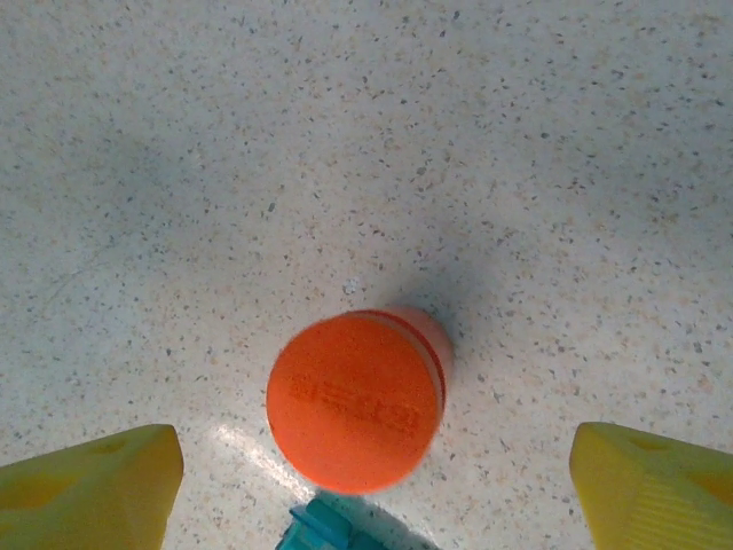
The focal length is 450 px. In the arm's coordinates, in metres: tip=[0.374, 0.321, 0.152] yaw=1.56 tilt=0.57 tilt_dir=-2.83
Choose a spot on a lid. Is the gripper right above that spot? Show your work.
Lid: pixel (355, 403)
Where the gripper would land: (397, 414)
Offset right in the image ~ -0.012 m
Offset up in the image ~ 0.003 m
Image right, in the arm's axes = (cos(yaw), sin(yaw)) = (cos(1.56), sin(1.56)) = (0.011, 1.000)
Image up, in the arm's axes = (-sin(yaw), cos(yaw)) = (-1.000, 0.011)
Move = offset right * image right + offset up * image up = -0.012 * (0.011, 1.000) + 0.003 * (-1.000, 0.011) = (-0.003, -0.012) m
New position = tip + move = (0.374, 0.321) + (-0.003, -0.012) = (0.371, 0.309) m
Distance to move = sqrt((-0.003)**2 + (-0.012)**2) = 0.012 m
Lined up (within 0.02 m)? 0.012 < 0.02, so yes
